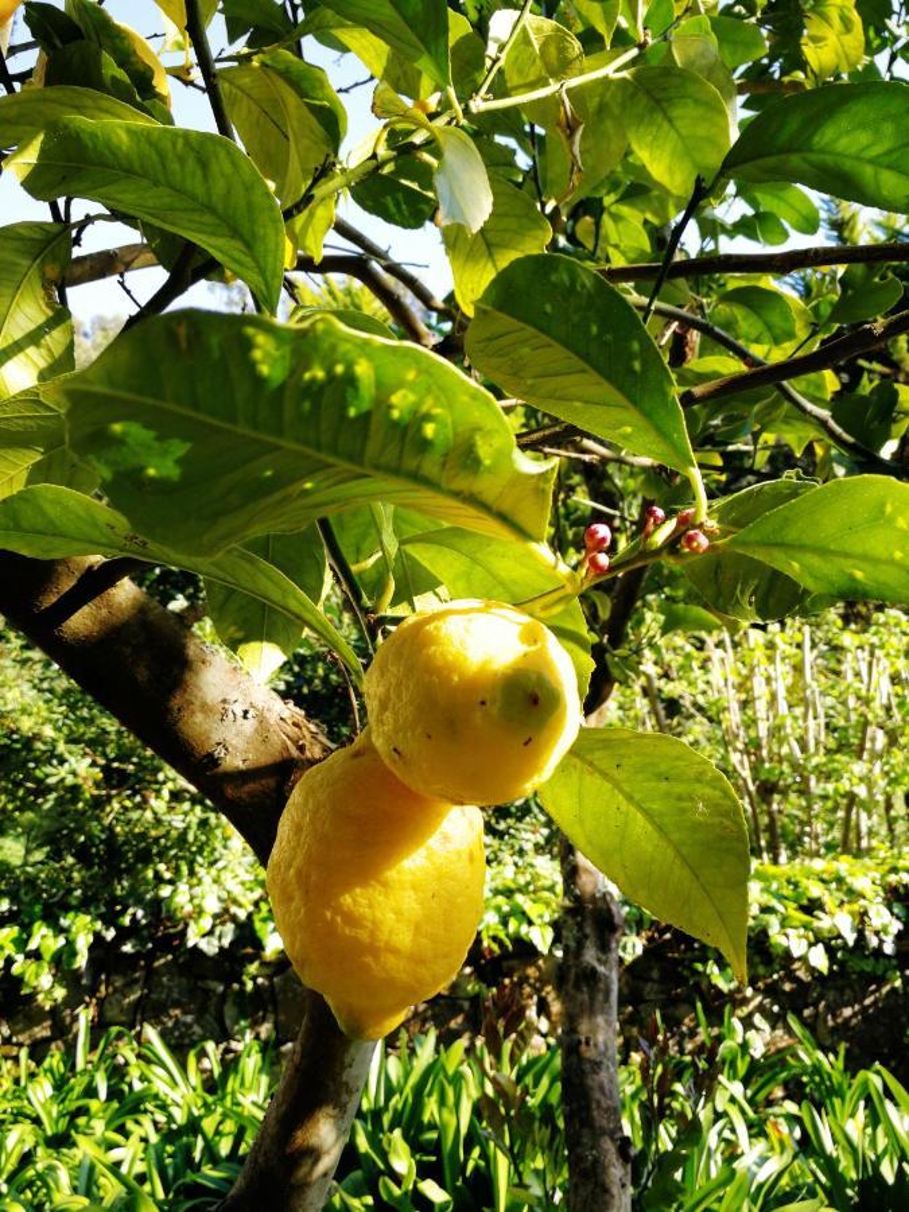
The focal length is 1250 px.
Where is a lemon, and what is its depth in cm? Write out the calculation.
Pixel: (373, 888)
Endpoints: (357, 739), (389, 1030)
Size in the image = sqrt((389 - 357)^2 + (1030 - 739)^2) = 293 px
True size ≈ 9.2 cm
Distance from the camera = focal length * true size / size in the image = 1250 * 9.2 / 293 = 39.2 cm
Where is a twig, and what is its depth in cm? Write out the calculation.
Pixel: (559, 84)
Endpoints: (470, 112), (649, 45)
Size in the image = sqrt((649 - 470)^2 + (112 - 45)^2) = 191 px
True size ≈ 7.9 cm
Distance from the camera = focal length * true size / size in the image = 1250 * 7.9 / 191 = 51.7 cm
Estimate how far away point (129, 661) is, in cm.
53.4
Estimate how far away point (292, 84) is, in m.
0.545
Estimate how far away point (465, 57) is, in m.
0.607
